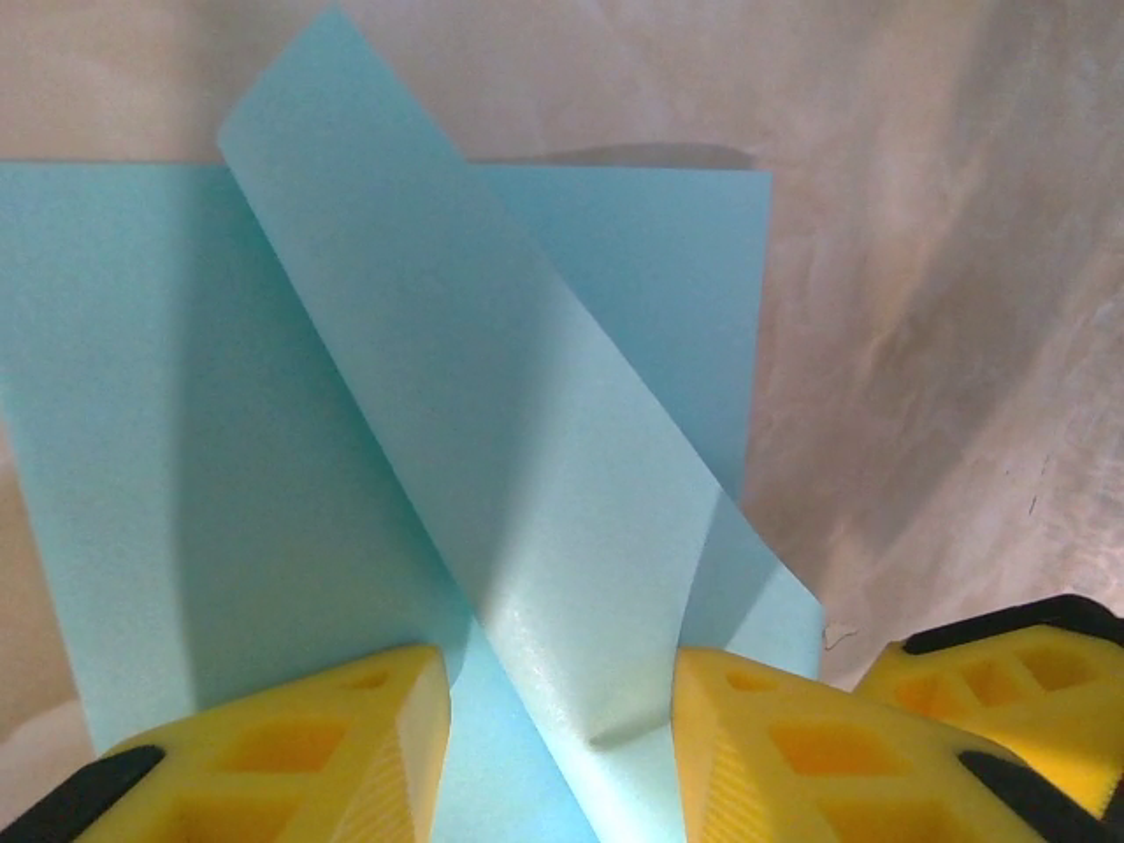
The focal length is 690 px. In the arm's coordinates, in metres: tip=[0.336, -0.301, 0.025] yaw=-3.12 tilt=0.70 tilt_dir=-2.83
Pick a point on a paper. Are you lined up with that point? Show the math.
Paper: pixel (568, 504)
Spot straight below the gripper: (556, 679)
Offset right in the image: about -0.002 m
Offset up in the image: about 0.027 m
Image right, in the arm's axes = (cos(yaw), sin(yaw)) = (cos(-3.12), sin(-3.12)) = (-1.000, -0.022)
Image up, in the arm's axes = (-sin(yaw), cos(yaw)) = (0.022, -1.000)
Move = offset right * image right + offset up * image up = -0.002 * (-1.000, -0.022) + 0.027 * (0.022, -1.000) = (0.003, -0.027) m
Goal = tip + move = (0.336, -0.301) + (0.003, -0.027) = (0.339, -0.328) m
Length of the move = sqrt(0.003^2 + (-0.027)^2) = 0.027 m
Lined up (within 0.02 m)? 0.027 >= 0.02, so no
